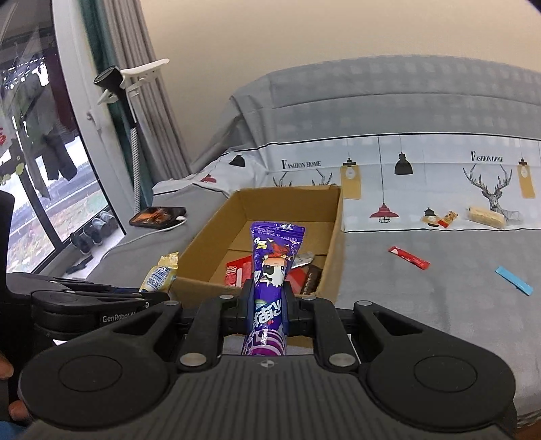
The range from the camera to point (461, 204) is 22.4in.
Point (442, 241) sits 20.0in from the camera.
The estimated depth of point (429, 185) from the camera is 24.7in.
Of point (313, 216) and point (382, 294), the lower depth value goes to point (382, 294).
